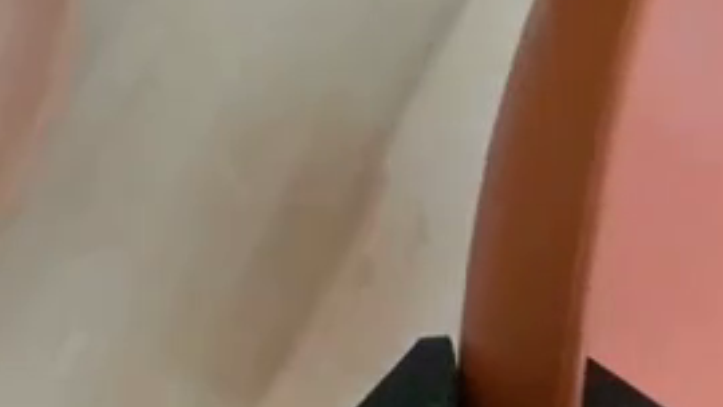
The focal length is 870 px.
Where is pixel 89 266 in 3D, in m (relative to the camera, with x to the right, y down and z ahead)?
(-0.060, 0.014, 0.197)

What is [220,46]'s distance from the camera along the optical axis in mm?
220

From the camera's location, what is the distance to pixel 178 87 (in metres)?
0.21

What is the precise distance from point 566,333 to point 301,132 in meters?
0.16

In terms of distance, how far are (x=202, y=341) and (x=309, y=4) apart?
0.306 feet

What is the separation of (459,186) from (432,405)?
0.18 meters

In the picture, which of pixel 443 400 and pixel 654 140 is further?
pixel 654 140

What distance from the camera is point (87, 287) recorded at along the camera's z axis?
0.643 ft

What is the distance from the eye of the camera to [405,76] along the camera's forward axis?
0.25 metres

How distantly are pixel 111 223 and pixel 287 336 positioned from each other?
2.11 inches

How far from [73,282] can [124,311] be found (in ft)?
0.04

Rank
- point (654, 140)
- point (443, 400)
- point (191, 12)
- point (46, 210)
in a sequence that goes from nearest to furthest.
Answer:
point (443, 400) → point (654, 140) → point (46, 210) → point (191, 12)

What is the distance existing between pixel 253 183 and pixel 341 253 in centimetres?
3.2

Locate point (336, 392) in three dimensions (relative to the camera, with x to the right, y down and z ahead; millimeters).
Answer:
(-6, 50, 232)

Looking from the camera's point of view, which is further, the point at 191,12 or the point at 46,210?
the point at 191,12

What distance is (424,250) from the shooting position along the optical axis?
0.25 m

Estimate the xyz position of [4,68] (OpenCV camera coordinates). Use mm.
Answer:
(-75, -29, 189)

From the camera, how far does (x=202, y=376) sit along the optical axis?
21.0cm

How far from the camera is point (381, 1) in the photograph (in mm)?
251

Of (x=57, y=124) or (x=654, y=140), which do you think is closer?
(x=654, y=140)

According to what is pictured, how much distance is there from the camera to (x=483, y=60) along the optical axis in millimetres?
273

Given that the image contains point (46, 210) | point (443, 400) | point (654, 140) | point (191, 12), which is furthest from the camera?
point (191, 12)

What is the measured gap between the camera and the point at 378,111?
247mm
